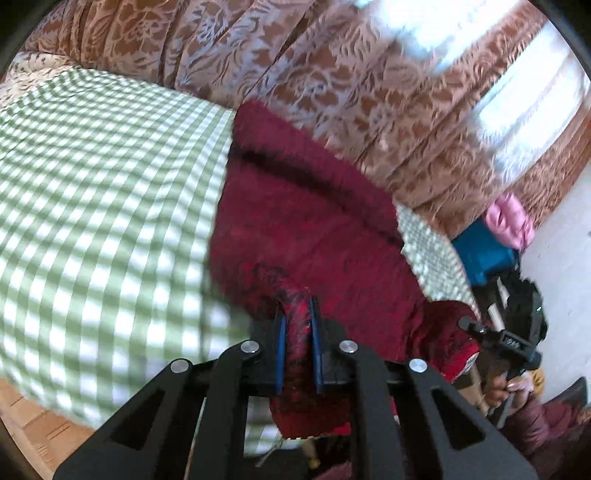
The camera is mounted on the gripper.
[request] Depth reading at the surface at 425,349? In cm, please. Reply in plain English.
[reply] Looking through the camera, the surface at 425,349 is about 25.4 cm away.
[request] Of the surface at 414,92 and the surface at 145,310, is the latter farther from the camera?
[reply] No.
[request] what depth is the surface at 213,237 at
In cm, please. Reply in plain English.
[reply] The scene depth at the surface at 213,237 is 20.7 cm.
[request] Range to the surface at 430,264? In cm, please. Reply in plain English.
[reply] Relative to the camera, the surface at 430,264 sits at a depth of 58.5 cm.
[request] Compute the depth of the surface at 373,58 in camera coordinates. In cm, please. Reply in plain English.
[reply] In camera coordinates, the surface at 373,58 has a depth of 36.2 cm.
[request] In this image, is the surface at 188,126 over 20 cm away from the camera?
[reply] Yes.
